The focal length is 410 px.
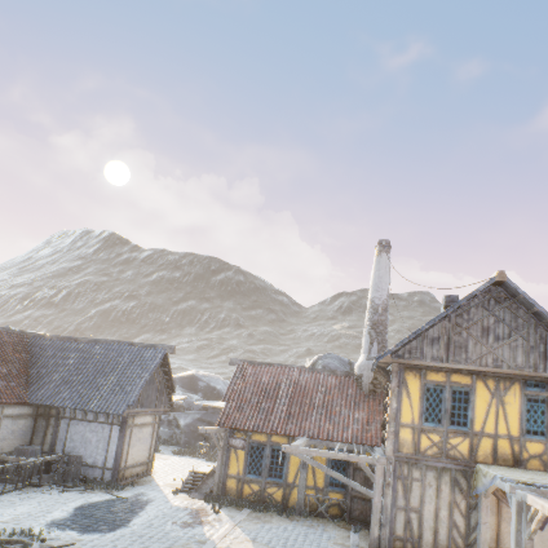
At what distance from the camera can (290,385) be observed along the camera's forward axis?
17.7m

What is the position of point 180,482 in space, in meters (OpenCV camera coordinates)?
(-4.23, 9.66, 18.07)

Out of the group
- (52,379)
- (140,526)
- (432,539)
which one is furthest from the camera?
(52,379)

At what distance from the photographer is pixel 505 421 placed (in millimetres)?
11749

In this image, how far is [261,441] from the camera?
1603 cm

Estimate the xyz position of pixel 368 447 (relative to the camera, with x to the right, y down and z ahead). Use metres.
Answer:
(3.66, 6.77, 14.84)

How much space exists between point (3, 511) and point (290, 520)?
9.21 m

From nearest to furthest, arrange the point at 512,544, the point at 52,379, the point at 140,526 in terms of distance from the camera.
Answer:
the point at 512,544 → the point at 140,526 → the point at 52,379

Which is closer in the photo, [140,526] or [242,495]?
[140,526]

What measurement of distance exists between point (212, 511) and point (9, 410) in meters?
9.12

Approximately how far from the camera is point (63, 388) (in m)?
17.9

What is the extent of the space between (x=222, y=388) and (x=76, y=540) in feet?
98.3

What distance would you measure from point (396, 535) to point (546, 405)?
20.1ft

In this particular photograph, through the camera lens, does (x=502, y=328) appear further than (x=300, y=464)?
No

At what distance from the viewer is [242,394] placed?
57.4ft

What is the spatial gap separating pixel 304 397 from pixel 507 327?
8603 millimetres

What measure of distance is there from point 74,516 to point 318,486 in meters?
8.42

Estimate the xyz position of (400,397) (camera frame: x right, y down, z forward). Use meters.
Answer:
(4.08, 4.07, 12.62)

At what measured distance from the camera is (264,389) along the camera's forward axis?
58.0ft

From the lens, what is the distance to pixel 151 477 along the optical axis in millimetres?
18545

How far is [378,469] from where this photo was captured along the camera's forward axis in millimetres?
12124

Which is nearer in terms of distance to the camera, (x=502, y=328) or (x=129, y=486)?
(x=502, y=328)

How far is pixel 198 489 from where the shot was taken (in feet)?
53.4
